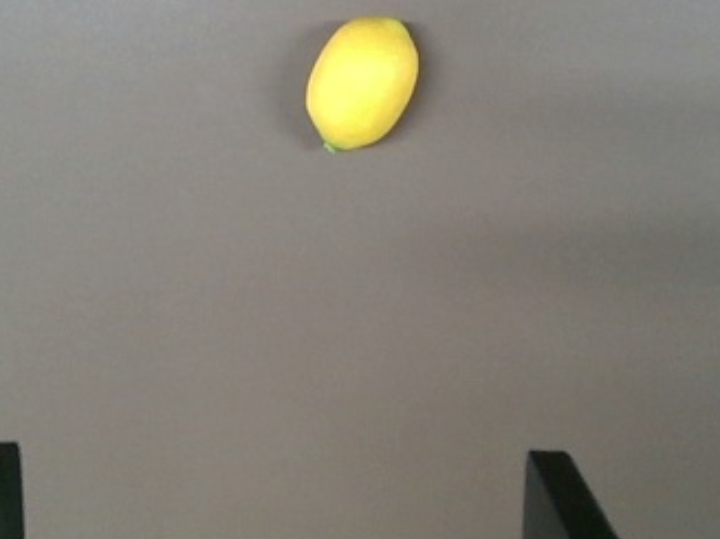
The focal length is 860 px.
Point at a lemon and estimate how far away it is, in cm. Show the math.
Position in the image: (368, 62)
Endpoints: (362, 18), (362, 146)
Apparent size = 146 − 18 = 128 px
True size ≈ 7.9 cm
Distance = focal length × true size / apparent size = 860 × 7.9 / 128 = 53.1 cm
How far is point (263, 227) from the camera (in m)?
0.59
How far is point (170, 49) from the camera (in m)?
0.57
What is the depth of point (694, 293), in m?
0.59
